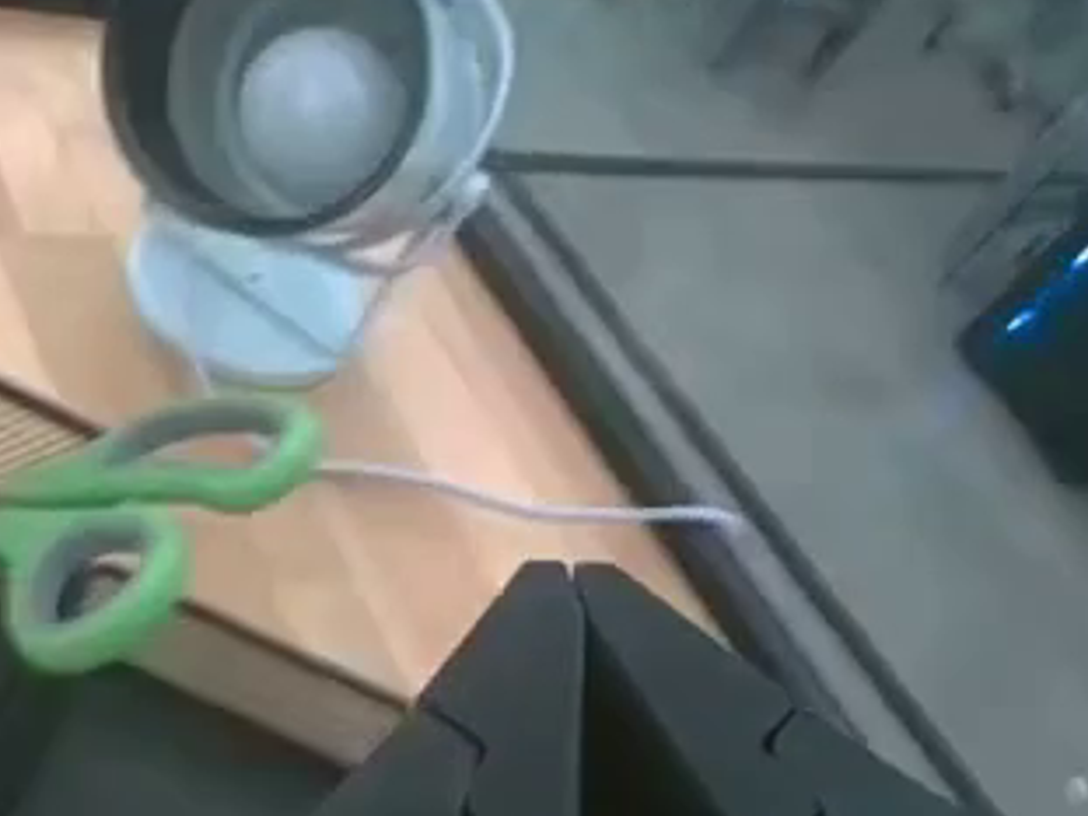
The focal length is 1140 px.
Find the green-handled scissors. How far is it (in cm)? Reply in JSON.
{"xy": [75, 509], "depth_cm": 26.1}
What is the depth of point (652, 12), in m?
3.411
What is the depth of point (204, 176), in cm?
39.5
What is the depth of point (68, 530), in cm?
25.2
